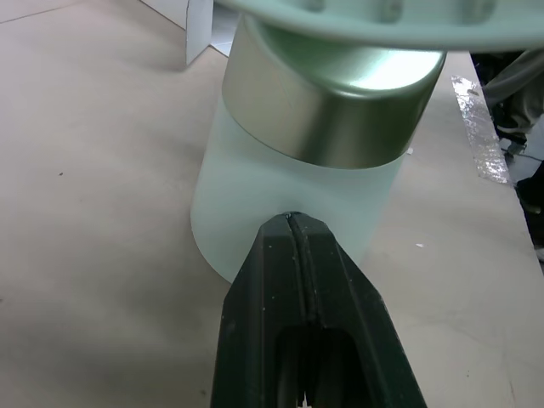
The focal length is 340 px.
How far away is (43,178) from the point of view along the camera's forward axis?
0.141 meters

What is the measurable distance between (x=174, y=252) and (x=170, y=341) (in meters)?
0.035

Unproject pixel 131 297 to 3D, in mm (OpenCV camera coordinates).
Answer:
(-48, 32, 113)

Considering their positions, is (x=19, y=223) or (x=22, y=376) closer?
(x=22, y=376)

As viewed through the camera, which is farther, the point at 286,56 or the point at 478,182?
the point at 478,182

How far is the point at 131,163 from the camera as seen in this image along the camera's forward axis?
0.160 meters

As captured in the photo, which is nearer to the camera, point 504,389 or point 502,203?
point 504,389

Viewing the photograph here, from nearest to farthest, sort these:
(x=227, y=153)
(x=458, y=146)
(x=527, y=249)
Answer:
(x=227, y=153) < (x=527, y=249) < (x=458, y=146)

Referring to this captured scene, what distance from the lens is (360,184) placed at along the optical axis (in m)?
0.098

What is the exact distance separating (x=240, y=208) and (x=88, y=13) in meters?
0.275

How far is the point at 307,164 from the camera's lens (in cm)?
9.1

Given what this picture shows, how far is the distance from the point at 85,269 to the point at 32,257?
0.73 inches

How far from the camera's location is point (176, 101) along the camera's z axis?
0.211 meters

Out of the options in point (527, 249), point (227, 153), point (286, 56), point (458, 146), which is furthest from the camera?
point (458, 146)

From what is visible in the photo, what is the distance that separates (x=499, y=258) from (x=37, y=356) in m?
0.199

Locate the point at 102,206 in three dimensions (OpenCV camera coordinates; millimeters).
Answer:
(-70, 1, 137)

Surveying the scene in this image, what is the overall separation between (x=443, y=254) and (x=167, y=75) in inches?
8.13

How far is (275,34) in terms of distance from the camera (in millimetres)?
74

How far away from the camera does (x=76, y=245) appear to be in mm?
122

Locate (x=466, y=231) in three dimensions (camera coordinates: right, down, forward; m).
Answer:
(0.105, 0.015, 0.179)

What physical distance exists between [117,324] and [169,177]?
0.074m

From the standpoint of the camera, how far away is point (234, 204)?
10.4cm

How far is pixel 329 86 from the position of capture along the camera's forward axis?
0.244 ft
